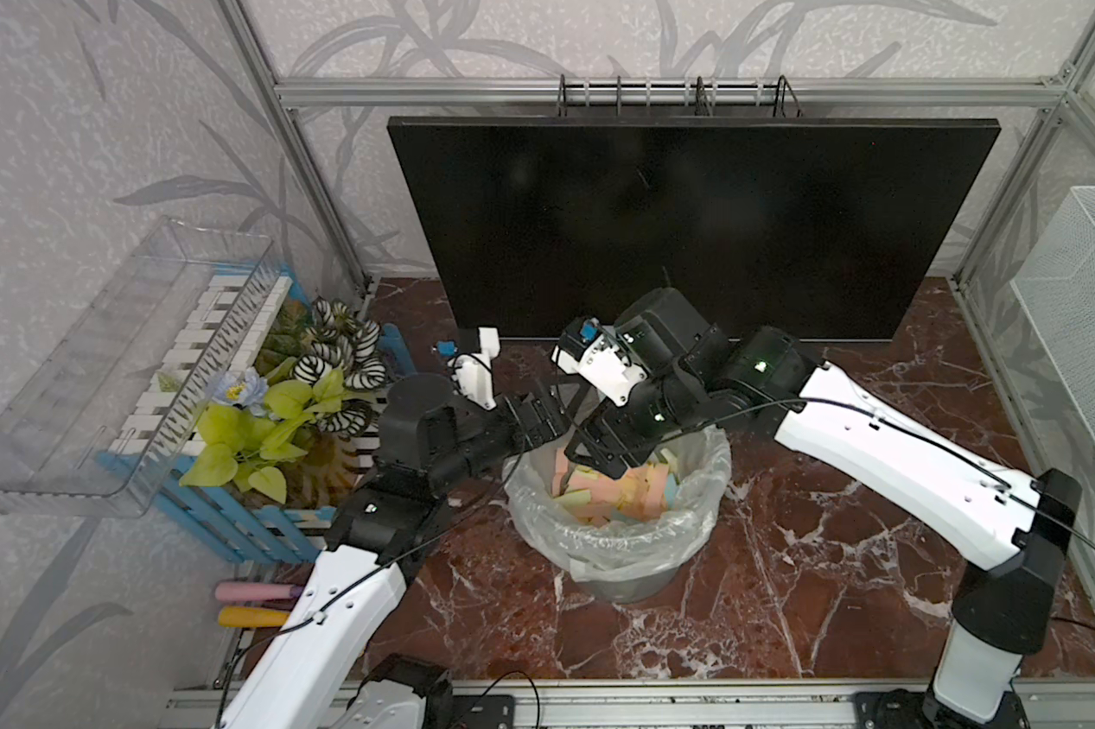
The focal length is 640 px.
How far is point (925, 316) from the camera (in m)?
1.18
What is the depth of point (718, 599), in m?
0.85
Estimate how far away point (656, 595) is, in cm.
85.0
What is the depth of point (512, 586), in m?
0.86
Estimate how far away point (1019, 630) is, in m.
0.46
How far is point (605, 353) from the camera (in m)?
0.63
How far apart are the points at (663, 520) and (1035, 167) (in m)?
0.88
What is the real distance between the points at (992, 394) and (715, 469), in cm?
65.0
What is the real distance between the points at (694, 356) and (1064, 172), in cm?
83.5
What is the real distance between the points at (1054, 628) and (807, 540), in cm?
32.4
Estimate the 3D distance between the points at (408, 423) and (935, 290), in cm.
103.7
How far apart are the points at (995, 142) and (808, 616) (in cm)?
62.2
